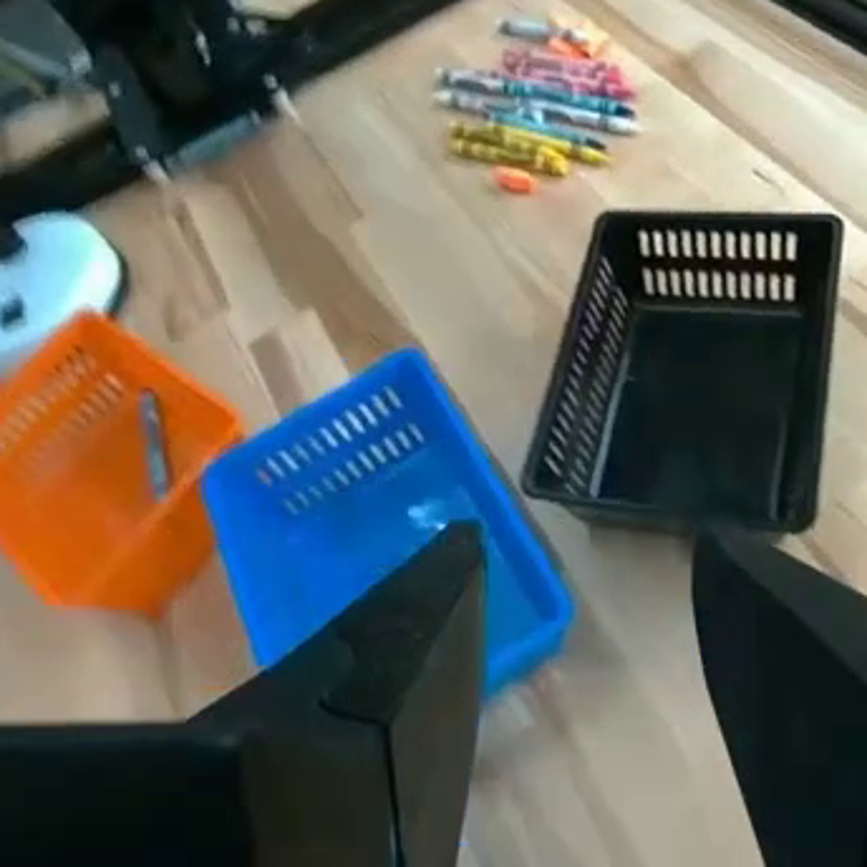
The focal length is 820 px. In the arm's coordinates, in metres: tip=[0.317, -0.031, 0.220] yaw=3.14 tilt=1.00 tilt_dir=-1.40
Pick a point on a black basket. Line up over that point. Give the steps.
Black basket: pixel (679, 422)
Spot straight below the gripper: (724, 824)
Gap right in the picture ≈ 0.003 m
Gap up in the picture ≈ 0.170 m
Picture right, in the arm's axes = (cos(yaw), sin(yaw)) = (cos(3.14), sin(3.14)) = (-1.000, 0.002)
Picture up, in the arm's axes = (-sin(yaw), cos(yaw)) = (-0.002, -1.000)
Move = gap right * picture right + gap up * picture up = 0.003 * (-1.000, 0.002) + 0.170 * (-0.002, -1.000) = (-0.003, -0.170) m
Target = tip + move = (0.317, -0.031) + (-0.003, -0.170) = (0.314, -0.201) m
Distance to move = sqrt((-0.003)^2 + (-0.170)^2) = 0.170 m
Already lined up (within 0.02 m)? 0.170 >= 0.02, so no
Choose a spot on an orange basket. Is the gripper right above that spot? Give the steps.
Orange basket: pixel (41, 465)
Spot straight below the gripper: (724, 824)
Gap right in the picture ≈ -0.349 m
Gap up in the picture ≈ 0.191 m
Picture right, in the arm's axes = (cos(yaw), sin(yaw)) = (cos(3.14), sin(3.14)) = (-1.000, 0.002)
Picture up, in the arm's axes = (-sin(yaw), cos(yaw)) = (-0.002, -1.000)
Move = gap right * picture right + gap up * picture up = -0.349 * (-1.000, 0.002) + 0.191 * (-0.002, -1.000) = (0.349, -0.192) m
Target = tip + move = (0.317, -0.031) + (0.349, -0.192) = (0.666, -0.223) m
Distance to move = sqrt(0.349^2 + (-0.192)^2) = 0.398 m
Lined up (within 0.02 m)? 0.398 >= 0.02, so no
